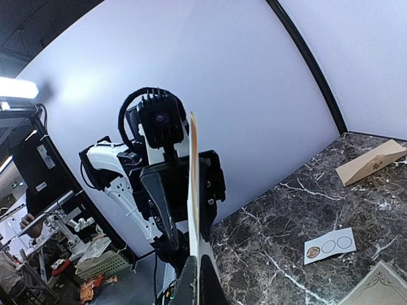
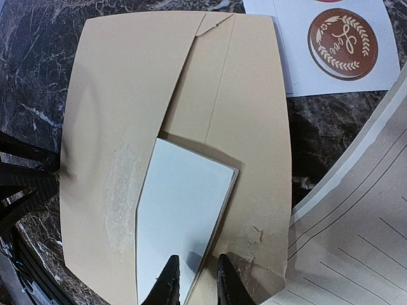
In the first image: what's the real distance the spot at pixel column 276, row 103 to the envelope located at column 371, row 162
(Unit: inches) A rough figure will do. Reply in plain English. approx 16 in
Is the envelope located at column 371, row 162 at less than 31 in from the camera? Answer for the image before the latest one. yes
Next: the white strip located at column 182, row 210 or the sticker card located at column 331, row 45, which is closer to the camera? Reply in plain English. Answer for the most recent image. Closer: the sticker card
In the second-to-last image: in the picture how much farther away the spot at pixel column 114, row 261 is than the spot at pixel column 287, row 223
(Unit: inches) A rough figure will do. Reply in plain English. 10 in more distance.
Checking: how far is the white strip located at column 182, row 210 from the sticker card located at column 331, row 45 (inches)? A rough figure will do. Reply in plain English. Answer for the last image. About 4 in, straight-line.
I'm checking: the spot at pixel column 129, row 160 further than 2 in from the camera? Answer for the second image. yes
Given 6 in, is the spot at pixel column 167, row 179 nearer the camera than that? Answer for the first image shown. no
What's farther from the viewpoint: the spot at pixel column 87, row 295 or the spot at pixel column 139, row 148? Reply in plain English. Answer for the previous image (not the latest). My answer is the spot at pixel column 87, row 295.
